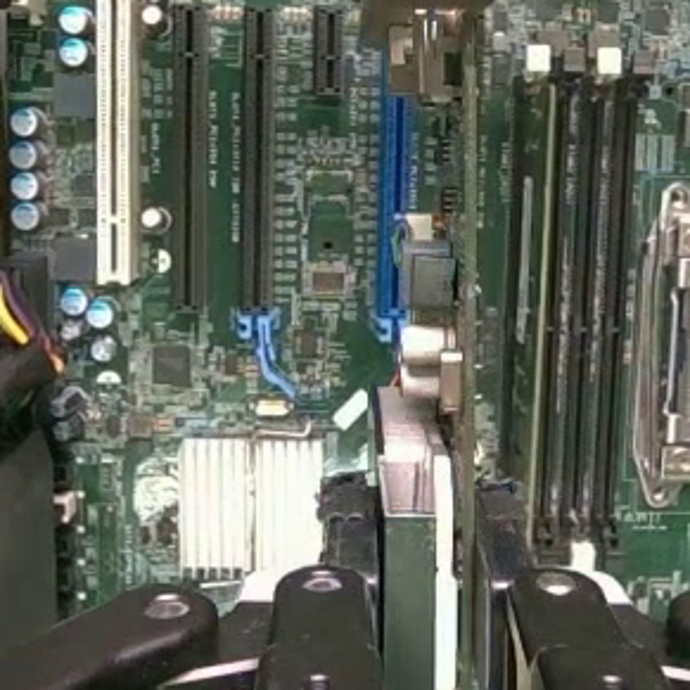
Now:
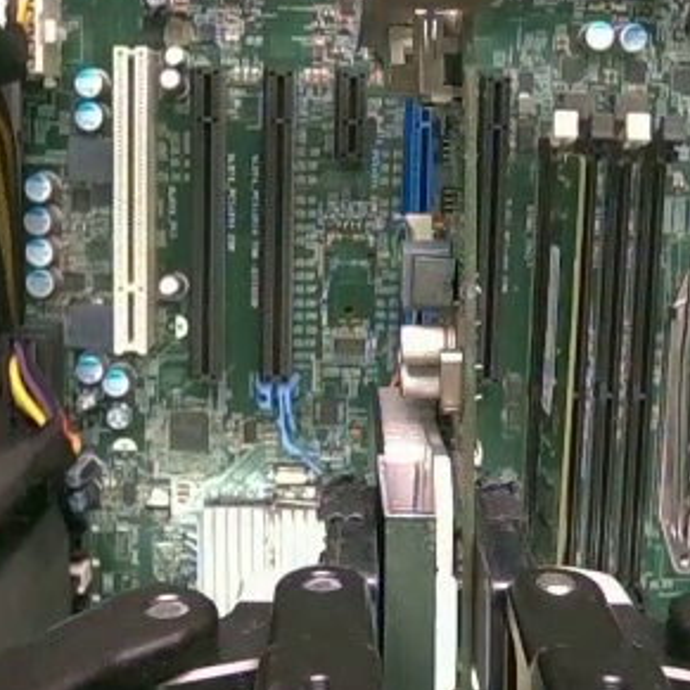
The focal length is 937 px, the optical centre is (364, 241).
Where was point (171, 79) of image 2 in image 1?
[154, 16]
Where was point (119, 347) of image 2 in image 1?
[102, 277]
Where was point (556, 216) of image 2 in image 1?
[528, 149]
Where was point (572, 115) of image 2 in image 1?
[544, 49]
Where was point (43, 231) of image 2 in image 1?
[29, 165]
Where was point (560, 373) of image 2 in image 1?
[534, 302]
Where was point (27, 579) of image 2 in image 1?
[10, 493]
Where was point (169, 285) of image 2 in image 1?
[151, 218]
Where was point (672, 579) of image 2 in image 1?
[645, 512]
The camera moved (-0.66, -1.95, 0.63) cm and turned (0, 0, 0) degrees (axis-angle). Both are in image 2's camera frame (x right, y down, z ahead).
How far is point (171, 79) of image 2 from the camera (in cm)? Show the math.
Same point in image 1: (154, 16)
Lens distortion: small
Without the rotation = (154, 16) rotated by (0, 0, 0) degrees = (154, 16)
Shift in y = 16 − 79 = -63 px
Pixels from centre = 16 − 241 = -225 px
Depth = (focal length × move down − pixels from centre × move ahead) / shift = (937 × (-1.95) − (-225) × 0.63) / (-63) = (-1827.15 − (-141.75)) / (-63) = -1685.4 / (-63) = 26.8 cm
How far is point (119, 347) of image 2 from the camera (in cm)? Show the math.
Same point in image 1: (102, 277)
Lens distortion: small
Without the rotation = (102, 277) rotated by (0, 0, 0) degrees = (102, 277)
Shift in y = 277 − 347 = -70 px
Pixels from centre = 277 − 241 = 36 px
Depth = (focal length × move down − pixels from centre × move ahead) / shift = (937 × (-1.95) − 36 × 0.63) / (-70) = (-1827.15 − 22.68) / (-70) = -1849.83 / (-70) = 26.4 cm
